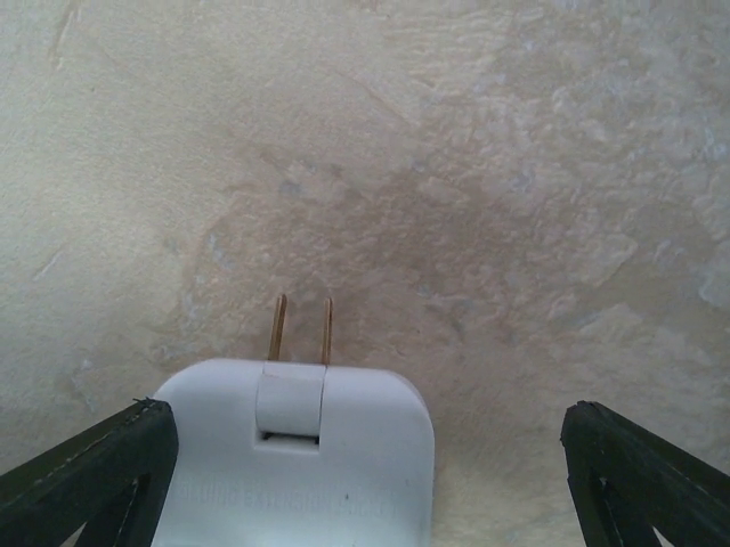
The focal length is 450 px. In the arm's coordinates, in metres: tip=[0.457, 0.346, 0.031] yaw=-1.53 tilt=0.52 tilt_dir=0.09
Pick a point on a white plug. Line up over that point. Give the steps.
White plug: at (294, 456)
Spot straight below the gripper: (368, 425)
Gap right in the image ≈ -0.015 m
Gap up in the image ≈ -0.007 m
Image right, in the arm's axes = (cos(yaw), sin(yaw)) = (cos(-1.53), sin(-1.53)) = (0.041, -0.999)
Image up, in the arm's axes = (-sin(yaw), cos(yaw)) = (0.999, 0.041)
Move = gap right · image right + gap up · image up = -0.015 · (0.041, -0.999) + (-0.007) · (0.999, 0.041) = (-0.008, 0.015) m
New position = tip + move = (0.457, 0.346) + (-0.008, 0.015) = (0.449, 0.361) m
Length of the move = √((-0.008)² + 0.015²) = 0.017 m
Already lined up (within 0.02 m)? 0.017 < 0.02, so yes
